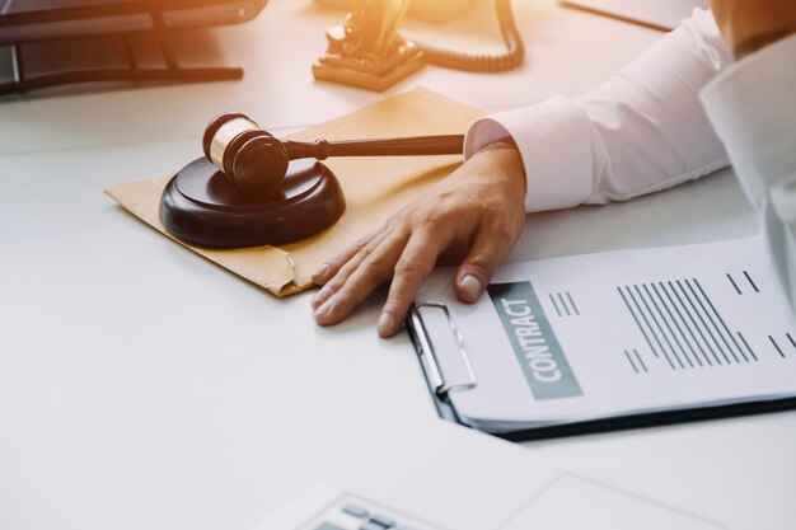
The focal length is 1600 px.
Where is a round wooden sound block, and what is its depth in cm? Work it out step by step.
Pixel: (249, 211)
Edges: (160, 210), (345, 202)
Size in the image = √((345 − 160)² + (210 − 202)²) = 185 px
True size ≈ 15.4 cm
Distance = focal length × true size ÷ size in the image = 1600 × 15.4 ÷ 185 = 133.2 cm
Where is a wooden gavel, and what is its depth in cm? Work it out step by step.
Pixel: (274, 153)
Edges: (205, 153), (462, 148)
Size in the image = √((462 − 205)² + (153 − 148)²) = 257 px
True size ≈ 21.5 cm
Distance = focal length × true size ÷ size in the image = 1600 × 21.5 ÷ 257 = 133.9 cm
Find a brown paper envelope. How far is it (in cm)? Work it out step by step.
Pixel: (355, 178)
Edges: (197, 252), (480, 115)
Size in the image = √((480 − 197)² + (252 − 115)²) = 314 px
True size ≈ 27.7 cm
Distance = focal length × true size ÷ size in the image = 1600 × 27.7 ÷ 314 = 141.1 cm
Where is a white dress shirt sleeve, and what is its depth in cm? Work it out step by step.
Pixel: (619, 126)
Edges: (467, 156), (731, 60)
Size in the image = √((731 − 467)² + (156 − 60)²) = 281 px
True size ≈ 24.9 cm
Distance = focal length × true size ÷ size in the image = 1600 × 24.9 ÷ 281 = 141.8 cm
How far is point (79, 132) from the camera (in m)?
1.551
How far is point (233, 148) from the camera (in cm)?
132.7
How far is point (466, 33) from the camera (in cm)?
177.2
